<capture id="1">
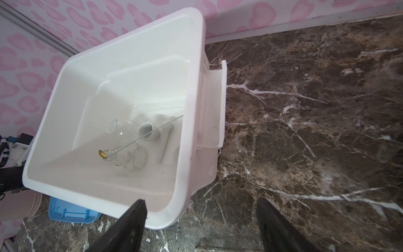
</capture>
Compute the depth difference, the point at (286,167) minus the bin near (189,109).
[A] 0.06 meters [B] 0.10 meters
[B]
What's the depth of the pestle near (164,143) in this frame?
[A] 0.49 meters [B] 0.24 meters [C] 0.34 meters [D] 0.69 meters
[C]
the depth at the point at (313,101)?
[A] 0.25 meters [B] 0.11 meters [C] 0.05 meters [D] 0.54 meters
[A]
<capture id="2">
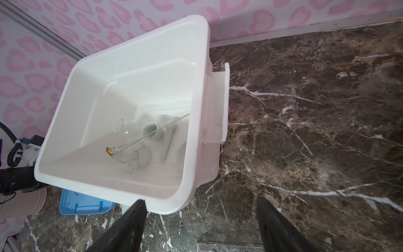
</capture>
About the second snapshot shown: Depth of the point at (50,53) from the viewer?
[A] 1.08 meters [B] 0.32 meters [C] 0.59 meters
[C]
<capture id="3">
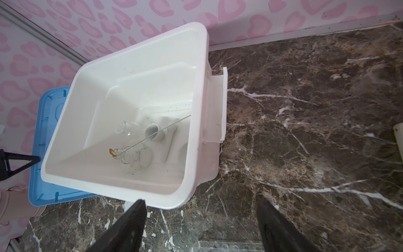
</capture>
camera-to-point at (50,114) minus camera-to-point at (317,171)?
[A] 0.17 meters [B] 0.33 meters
[A]
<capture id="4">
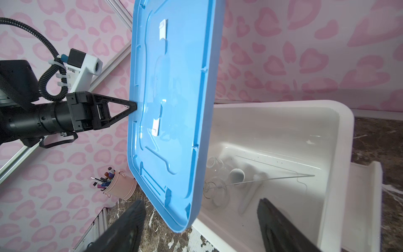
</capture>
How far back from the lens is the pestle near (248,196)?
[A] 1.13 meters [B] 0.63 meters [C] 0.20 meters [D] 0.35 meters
[D]
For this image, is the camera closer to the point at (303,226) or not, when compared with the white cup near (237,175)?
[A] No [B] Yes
[B]
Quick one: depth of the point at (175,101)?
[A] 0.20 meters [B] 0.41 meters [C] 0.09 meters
[A]
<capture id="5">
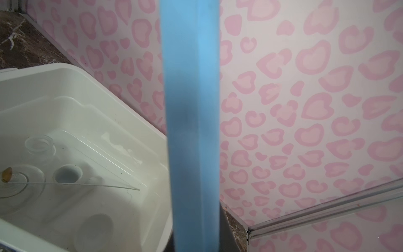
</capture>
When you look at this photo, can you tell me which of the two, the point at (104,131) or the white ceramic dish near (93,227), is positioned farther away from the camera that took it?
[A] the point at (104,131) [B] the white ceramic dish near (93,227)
[A]
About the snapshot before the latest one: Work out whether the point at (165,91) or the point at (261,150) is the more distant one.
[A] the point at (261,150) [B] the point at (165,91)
[A]
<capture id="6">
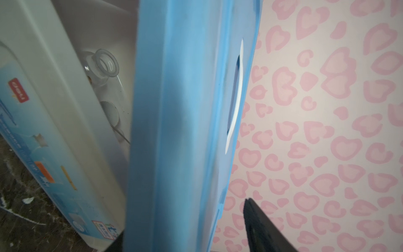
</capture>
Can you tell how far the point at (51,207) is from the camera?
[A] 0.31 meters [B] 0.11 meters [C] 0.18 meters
[C]
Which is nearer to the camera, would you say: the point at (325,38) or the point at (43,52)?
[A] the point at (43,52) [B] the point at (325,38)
[A]
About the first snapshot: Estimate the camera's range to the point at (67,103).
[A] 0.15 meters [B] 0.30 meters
[B]
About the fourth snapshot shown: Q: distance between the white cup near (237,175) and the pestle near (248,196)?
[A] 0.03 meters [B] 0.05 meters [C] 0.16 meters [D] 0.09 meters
[B]
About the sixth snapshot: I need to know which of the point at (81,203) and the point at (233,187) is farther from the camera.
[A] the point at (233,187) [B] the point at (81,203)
[A]
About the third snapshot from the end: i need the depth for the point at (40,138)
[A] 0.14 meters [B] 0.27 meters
[B]
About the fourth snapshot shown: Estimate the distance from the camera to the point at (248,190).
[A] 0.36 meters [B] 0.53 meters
[A]
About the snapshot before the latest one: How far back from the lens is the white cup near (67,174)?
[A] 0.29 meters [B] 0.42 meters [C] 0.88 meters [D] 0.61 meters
[A]
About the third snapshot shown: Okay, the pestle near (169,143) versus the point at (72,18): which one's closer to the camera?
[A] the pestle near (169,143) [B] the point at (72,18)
[A]
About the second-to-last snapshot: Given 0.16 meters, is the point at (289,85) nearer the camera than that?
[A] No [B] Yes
[A]
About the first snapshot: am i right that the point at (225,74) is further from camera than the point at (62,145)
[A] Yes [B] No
[B]
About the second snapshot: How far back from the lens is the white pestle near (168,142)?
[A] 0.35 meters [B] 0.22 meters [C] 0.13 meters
[A]
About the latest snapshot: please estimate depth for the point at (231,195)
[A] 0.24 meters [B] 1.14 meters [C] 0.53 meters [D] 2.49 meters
[C]
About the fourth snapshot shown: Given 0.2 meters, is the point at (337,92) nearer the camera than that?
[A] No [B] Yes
[A]
